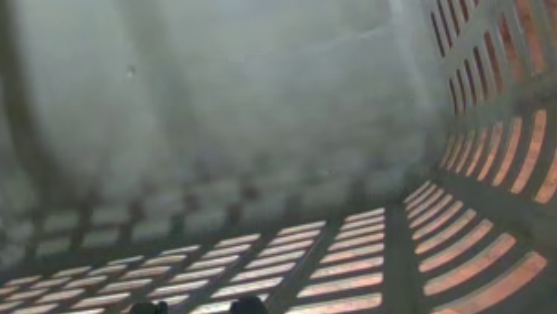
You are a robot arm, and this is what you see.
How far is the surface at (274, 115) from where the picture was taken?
around 35.0 cm
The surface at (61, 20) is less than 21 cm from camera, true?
no
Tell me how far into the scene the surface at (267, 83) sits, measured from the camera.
around 35.2 cm
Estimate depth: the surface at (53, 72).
around 38.5 cm
